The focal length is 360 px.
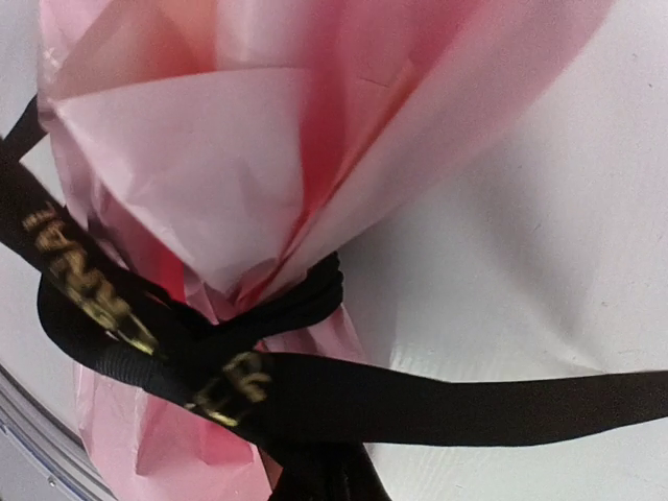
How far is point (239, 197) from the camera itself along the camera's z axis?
7.1 cm

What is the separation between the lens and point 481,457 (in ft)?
0.44

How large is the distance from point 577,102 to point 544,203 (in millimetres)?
42

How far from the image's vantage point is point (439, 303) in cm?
13.0

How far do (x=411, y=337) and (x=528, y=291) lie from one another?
49 millimetres

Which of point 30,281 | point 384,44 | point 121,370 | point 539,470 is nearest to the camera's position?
point 121,370

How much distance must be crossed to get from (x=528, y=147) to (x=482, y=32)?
1.77 inches

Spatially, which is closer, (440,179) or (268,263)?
(268,263)

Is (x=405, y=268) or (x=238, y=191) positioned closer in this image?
(x=238, y=191)

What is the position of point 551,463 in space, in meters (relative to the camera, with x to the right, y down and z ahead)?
(0.107, 0.101, 0.127)

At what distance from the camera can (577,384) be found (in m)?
0.12

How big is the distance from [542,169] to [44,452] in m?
0.41

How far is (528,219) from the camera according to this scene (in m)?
0.12

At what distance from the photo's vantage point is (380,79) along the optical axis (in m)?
0.11

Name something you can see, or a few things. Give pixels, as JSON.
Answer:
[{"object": "ribbon", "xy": [418, 397]}]

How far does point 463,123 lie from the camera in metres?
0.12

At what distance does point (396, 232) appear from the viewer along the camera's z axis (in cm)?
13.0

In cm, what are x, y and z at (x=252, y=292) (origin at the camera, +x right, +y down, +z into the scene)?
(-1.7, 1.0, 8.2)
